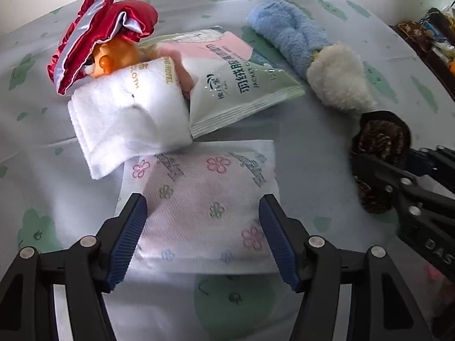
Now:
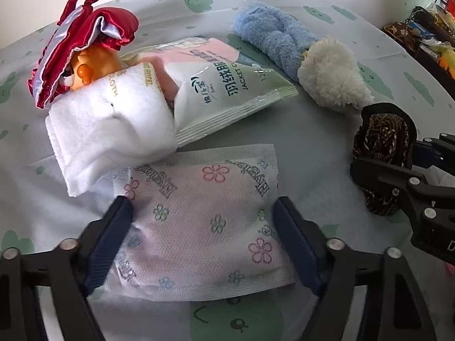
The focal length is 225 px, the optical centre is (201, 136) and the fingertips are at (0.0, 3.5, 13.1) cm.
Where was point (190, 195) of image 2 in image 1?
[194, 181]
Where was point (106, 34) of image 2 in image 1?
[127, 28]
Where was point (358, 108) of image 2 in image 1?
[359, 113]
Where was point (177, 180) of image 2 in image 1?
[184, 167]
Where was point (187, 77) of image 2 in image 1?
[203, 74]
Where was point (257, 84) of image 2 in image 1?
[267, 83]
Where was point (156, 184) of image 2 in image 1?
[165, 168]
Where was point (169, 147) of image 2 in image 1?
[184, 141]
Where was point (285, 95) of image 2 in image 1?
[292, 95]
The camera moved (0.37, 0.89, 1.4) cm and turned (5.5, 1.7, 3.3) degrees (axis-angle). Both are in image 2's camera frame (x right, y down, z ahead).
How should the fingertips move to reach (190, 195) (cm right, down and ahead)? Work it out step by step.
Match in image 1: (194, 181)
Lens distortion: small
With the camera's turn undone = (194, 181) rotated by (-5.5, -1.7, -3.3) degrees = (190, 205)
Shift in y = 205 − 195 = 10 px
Pixels from centre = 205 − 136 = 69 px
Depth = (focal length × move down − pixels from centre × move ahead) ÷ shift = (225 × 0.89 − 69 × 1.4) ÷ 10 = (200.25 − 96.6) ÷ 10 = 103.65 ÷ 10 = 10.4 cm
Right of the camera = (x − centre x) × depth ÷ focal length = (190 − 201) × 10.4 ÷ 225 = -0.5 cm
Down from the camera = (y − centre y) × depth ÷ focal length = (195 − 136) × 10.4 ÷ 225 = 2.7 cm
From the fingertips = (right, down, depth) − fingertips = (-0.5, 2.7, 10.4) − (0.0, 3.5, 13.1) = (-0.5, -0.8, -2.7) cm
Would closing now pinch that exact spot? maybe
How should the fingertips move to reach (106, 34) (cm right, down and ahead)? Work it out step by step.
Match in image 1: (127, 28)
Lens distortion: significant, but it mostly cancels in the depth
With the camera's turn undone = (127, 28) rotated by (-5.5, -1.7, -3.3) degrees = (117, 57)
Shift in y = 57 − 34 = 23 px
Pixels from centre = 57 − 136 = -79 px
Depth = (focal length × move down − pixels from centre × move ahead) ÷ shift = (225 × 0.89 − (-79) × 1.4) ÷ 23 = (200.25 − (-110.6)) ÷ 23 = 310.85 ÷ 23 = 13.5 cm
Right of the camera ≈ -6.6 cm
Down from the camera ≈ -7.1 cm
From the fingertips = (right, down, depth) − fingertips = (-6.6, -7.1, 13.5) − (0.0, 3.5, 13.1) = (-6.6, -10.6, 0.4) cm
Would closing now pinch that exact spot? no
